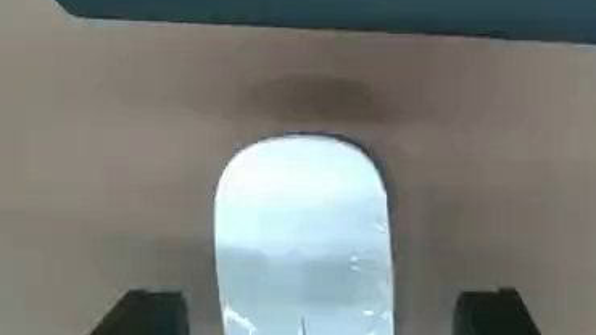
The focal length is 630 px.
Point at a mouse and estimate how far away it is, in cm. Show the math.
Position in the image: (302, 200)
Edges: (218, 286), (392, 275)
Size in the image = sqrt((392 - 218)^2 + (286 - 275)^2) = 174 px
True size ≈ 5.8 cm
Distance = focal length * true size / size in the image = 630 * 5.8 / 174 = 21.0 cm
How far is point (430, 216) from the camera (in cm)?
21.1
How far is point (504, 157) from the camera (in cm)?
20.3
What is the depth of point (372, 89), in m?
0.202
